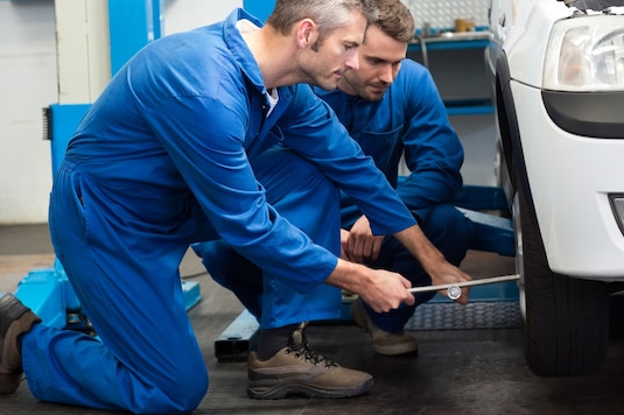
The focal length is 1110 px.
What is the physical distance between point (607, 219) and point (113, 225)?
49.4 inches

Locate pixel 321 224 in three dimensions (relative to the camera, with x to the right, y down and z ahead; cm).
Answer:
(3, 5, 300)

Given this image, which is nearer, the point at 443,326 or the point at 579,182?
the point at 579,182

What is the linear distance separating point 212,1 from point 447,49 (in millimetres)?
1634

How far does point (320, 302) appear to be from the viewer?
2.95 metres

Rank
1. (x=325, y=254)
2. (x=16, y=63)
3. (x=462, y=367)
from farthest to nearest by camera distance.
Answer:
(x=16, y=63) > (x=462, y=367) > (x=325, y=254)

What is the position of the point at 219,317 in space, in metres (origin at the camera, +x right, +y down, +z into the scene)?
(-0.34, 0.41, 4.11)

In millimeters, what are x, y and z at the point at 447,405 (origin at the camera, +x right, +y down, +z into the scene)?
(338, 495, 2788)

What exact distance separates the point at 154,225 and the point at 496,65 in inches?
38.8

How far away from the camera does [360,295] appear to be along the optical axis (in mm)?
2703

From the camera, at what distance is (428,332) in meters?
3.68

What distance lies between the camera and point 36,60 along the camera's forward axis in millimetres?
7201

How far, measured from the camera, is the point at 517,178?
2.44 metres

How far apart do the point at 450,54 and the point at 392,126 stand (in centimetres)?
328

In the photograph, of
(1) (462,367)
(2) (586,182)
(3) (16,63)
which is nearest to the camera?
(2) (586,182)

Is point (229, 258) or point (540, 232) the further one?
point (229, 258)

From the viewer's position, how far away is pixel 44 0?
23.4ft

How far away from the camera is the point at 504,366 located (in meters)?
3.15

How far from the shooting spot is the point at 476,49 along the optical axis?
6.58m

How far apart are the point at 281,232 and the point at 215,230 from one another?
0.42 meters

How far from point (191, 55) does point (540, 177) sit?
34.6 inches

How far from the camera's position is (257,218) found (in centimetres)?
255
